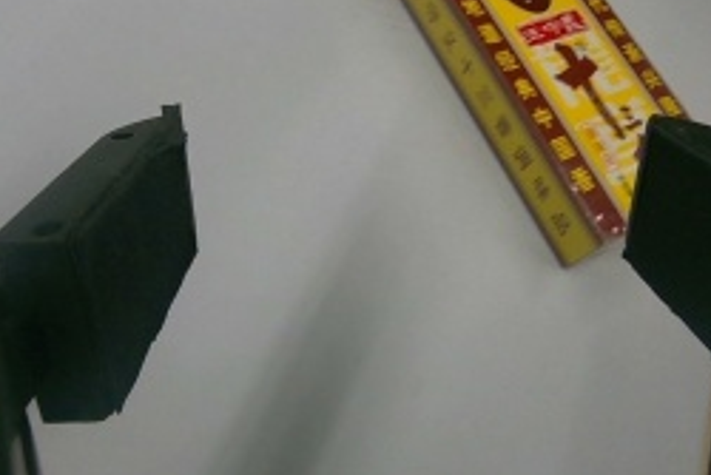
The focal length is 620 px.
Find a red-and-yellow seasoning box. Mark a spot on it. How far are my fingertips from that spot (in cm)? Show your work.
Where the fingertips would meet: at (399, 161), depth ≈ 10.8 cm
Red-and-yellow seasoning box: at (558, 81), depth ≈ 19.3 cm
Forward = object depth − fingertip depth = 19.3 − 10.8 = 8.5 cm
Right of the fingertips ≈ 5.4 cm
Down from the fingertips ≈ -2.9 cm
Straight-line distance = √(forward² + right² + down²) = √(8.5² + 5.4² + (-2.9)²) = 10.5 cm
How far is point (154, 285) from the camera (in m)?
0.09
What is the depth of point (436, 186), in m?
0.19
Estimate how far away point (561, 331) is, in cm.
18.3
